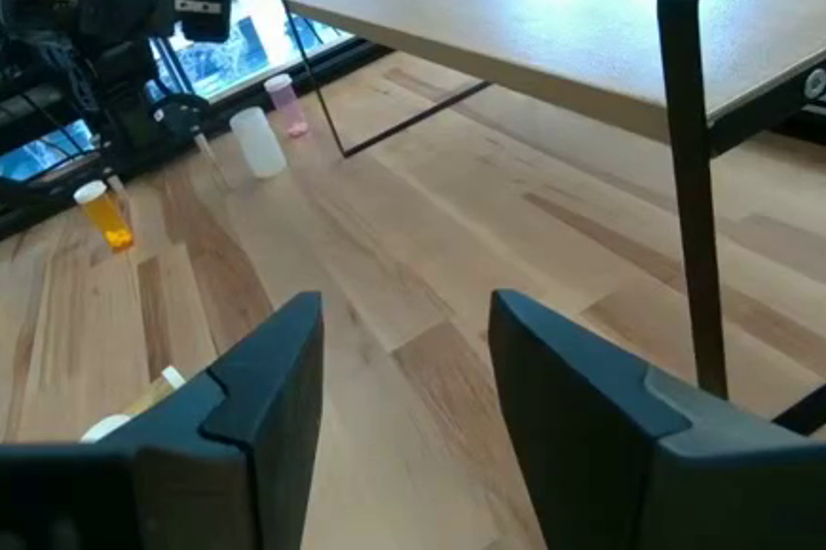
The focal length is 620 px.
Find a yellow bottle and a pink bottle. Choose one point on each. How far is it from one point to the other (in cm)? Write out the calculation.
Yellow bottle: pixel (93, 198), depth ≈ 54.2 cm
Pink bottle: pixel (280, 88), depth ≈ 66.1 cm
Gap across the image ≈ 19.2 cm
Depth gap = 66.1 - 54.2 = 11.9 cm
Distance = sqrt(gap across the image^2 + depth gap^2) = sqrt(19.2^2 + 11.9^2) = 22.6 cm
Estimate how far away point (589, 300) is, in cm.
31.6
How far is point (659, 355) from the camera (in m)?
0.275
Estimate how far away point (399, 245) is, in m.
0.407
